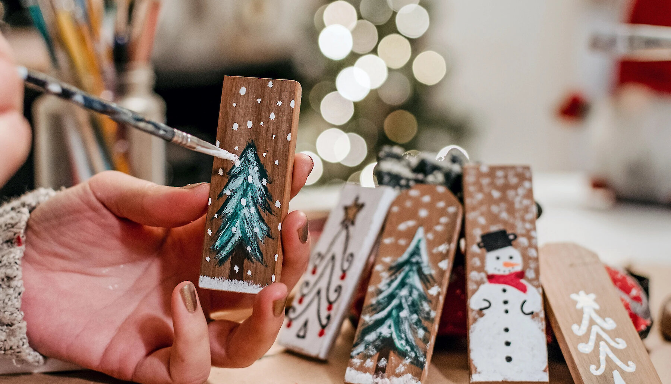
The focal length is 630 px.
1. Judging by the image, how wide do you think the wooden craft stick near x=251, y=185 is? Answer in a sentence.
Width-wise, the wooden craft stick near x=251, y=185 comes in at 29 mm.
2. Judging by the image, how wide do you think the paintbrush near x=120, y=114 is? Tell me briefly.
Width-wise, the paintbrush near x=120, y=114 comes in at 5 mm.
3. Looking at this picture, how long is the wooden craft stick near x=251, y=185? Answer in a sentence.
At its longest, the wooden craft stick near x=251, y=185 measures roughly 81 mm.
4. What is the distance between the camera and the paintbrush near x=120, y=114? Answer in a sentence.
From where the picture was taken, the paintbrush near x=120, y=114 is about 202 mm away.
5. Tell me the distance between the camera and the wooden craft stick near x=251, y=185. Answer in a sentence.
The distance between the camera and the wooden craft stick near x=251, y=185 comes out to 237 mm.
